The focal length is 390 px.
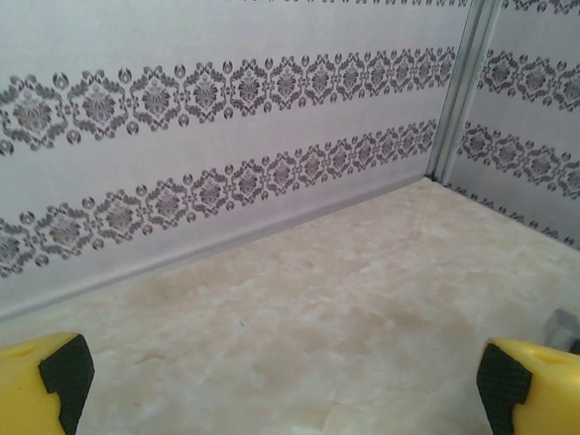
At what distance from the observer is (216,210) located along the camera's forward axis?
543 millimetres

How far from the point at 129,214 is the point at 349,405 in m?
0.32

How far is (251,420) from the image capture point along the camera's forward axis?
1.096 ft

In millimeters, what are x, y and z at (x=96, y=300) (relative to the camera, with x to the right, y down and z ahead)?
(-219, 94, 436)

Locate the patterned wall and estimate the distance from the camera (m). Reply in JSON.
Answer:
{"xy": [198, 121], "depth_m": 0.467}

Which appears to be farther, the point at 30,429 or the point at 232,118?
the point at 232,118

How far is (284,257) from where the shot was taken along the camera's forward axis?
0.53 m

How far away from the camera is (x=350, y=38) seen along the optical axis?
550 mm

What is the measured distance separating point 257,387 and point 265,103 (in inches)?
13.56

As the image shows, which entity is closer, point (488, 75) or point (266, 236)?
point (266, 236)

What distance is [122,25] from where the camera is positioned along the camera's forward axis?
37.2 cm

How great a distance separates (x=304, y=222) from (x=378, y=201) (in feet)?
0.47

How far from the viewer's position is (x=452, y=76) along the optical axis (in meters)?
0.73

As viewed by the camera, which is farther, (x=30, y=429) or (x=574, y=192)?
(x=574, y=192)

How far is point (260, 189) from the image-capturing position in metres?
0.57

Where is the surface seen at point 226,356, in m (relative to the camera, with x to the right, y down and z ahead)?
(-0.063, 0.138, 0.388)

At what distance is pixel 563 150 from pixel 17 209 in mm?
785

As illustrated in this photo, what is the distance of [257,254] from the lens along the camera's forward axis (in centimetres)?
53.3
